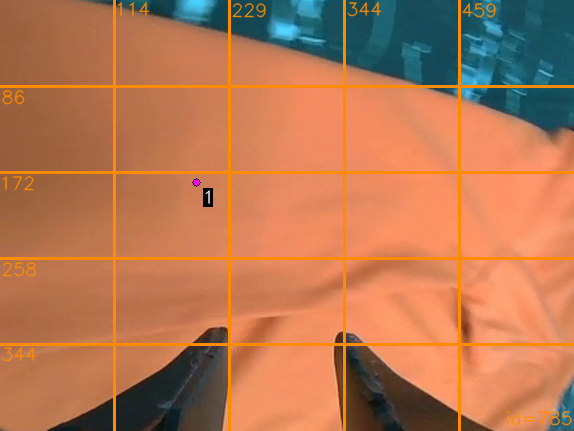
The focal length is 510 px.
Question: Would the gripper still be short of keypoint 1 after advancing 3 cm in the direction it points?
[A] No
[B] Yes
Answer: B

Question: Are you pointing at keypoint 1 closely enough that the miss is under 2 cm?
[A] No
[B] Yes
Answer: A

